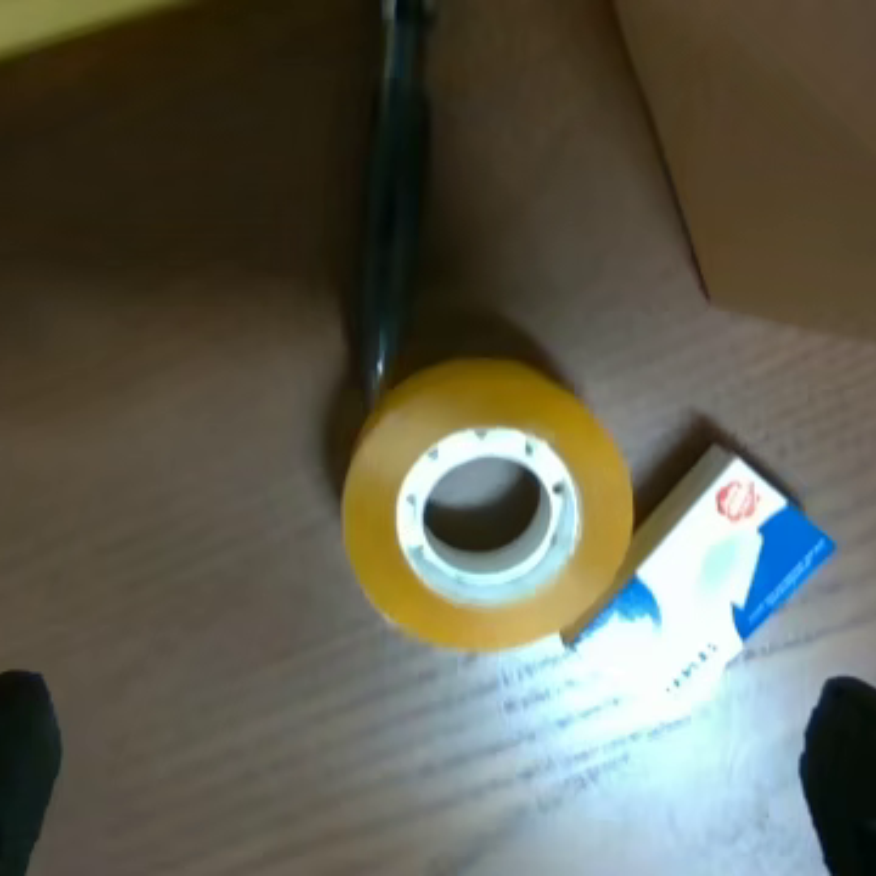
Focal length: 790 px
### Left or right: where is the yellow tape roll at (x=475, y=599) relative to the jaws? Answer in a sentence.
To center on the yellow tape roll at (x=475, y=599), the arm must translate right.

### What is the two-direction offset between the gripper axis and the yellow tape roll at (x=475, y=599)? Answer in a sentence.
The in-plane displacement from the gripper axis to the yellow tape roll at (x=475, y=599) amounts to 1.1 cm to the right and 2.3 cm down.

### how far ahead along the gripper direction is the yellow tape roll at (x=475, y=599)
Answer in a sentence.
To be level with the yellow tape roll at (x=475, y=599), the gripper must still advance 5.2 cm.

